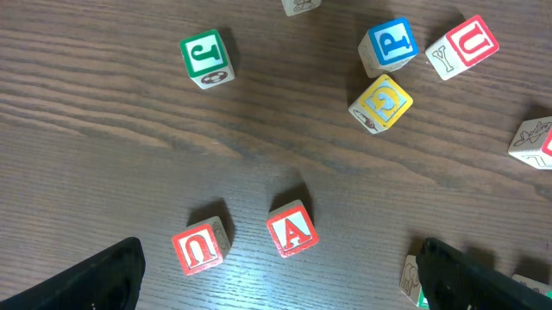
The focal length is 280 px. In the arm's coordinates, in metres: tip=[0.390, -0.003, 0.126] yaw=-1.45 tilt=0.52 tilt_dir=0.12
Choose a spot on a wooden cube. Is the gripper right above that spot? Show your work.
Wooden cube: at (202, 244)
Where the gripper would land: (276, 210)
Error right in the picture ≈ -0.052 m
Error up in the picture ≈ -0.024 m
Picture right, in the arm's axes = (cos(yaw), sin(yaw)) = (cos(-1.45), sin(-1.45)) = (0.121, -0.993)
Picture up, in the arm's axes = (-sin(yaw), cos(yaw)) = (0.993, 0.121)
Move = error right × picture right + error up × picture up = -0.052 × (0.121, -0.993) + (-0.024) × (0.993, 0.121) = (-0.030, 0.049) m
New position = tip + move = (0.390, -0.003) + (-0.030, 0.049) = (0.360, 0.046) m
Distance to move = √((-0.030)² + 0.049²) = 0.057 m
Lined up (within 0.02 m)? 0.057 ≥ 0.02, so no
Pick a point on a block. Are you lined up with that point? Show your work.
Block: at (468, 43)
Where the gripper would land: (276, 210)
Error right in the picture ≈ 0.139 m
Error up in the picture ≈ 0.121 m
Picture right, in the arm's axes = (cos(yaw), sin(yaw)) = (cos(-1.45), sin(-1.45)) = (0.121, -0.993)
Picture up, in the arm's axes = (-sin(yaw), cos(yaw)) = (0.993, 0.121)
Move = error right × picture right + error up × picture up = 0.139 × (0.121, -0.993) + 0.121 × (0.993, 0.121) = (0.137, -0.123) m
New position = tip + move = (0.390, -0.003) + (0.137, -0.123) = (0.527, -0.126) m
Distance to move = √(0.137² + (-0.123)²) = 0.184 m
Lined up (within 0.02 m)? 0.184 ≥ 0.02, so no
